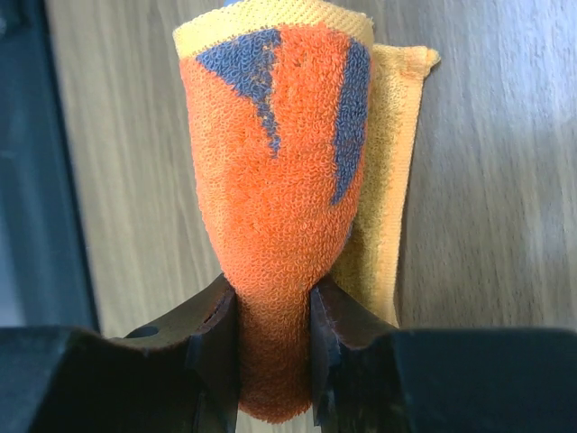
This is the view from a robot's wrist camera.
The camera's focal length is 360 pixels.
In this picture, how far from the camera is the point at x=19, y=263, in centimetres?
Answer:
30.5
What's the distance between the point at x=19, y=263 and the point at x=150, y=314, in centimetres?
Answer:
17.2
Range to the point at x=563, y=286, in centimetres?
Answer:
10.5
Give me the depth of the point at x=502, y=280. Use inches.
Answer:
4.5
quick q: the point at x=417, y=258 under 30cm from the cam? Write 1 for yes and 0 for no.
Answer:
1
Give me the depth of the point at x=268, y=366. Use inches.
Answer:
4.3
